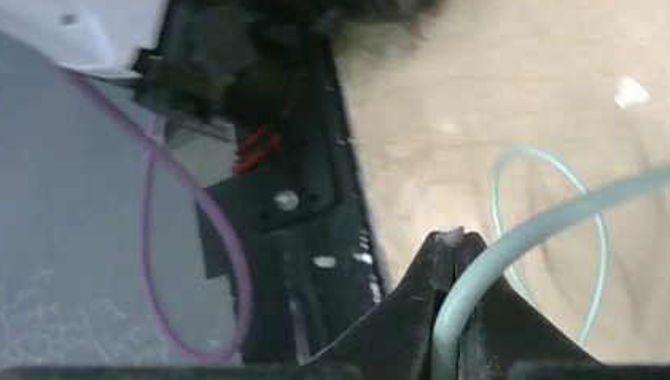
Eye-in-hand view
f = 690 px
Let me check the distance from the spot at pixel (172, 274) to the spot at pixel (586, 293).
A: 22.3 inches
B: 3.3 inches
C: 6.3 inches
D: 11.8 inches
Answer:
D
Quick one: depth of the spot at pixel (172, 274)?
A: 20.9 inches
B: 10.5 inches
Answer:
A
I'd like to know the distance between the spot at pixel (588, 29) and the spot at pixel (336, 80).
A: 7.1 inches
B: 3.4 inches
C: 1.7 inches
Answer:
A
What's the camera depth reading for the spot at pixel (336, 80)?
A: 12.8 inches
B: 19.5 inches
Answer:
B
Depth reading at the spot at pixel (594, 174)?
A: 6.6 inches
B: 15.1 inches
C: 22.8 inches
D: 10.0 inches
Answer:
B
